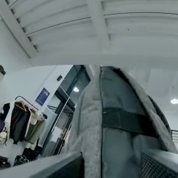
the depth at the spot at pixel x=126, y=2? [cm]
116.2 cm
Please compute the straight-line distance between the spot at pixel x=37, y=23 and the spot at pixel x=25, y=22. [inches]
12.0 in
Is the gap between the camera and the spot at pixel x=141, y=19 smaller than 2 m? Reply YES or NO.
YES
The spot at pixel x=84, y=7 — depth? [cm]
143.5 cm
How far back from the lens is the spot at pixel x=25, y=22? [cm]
198.8 cm
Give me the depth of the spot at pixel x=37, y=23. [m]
1.947 m
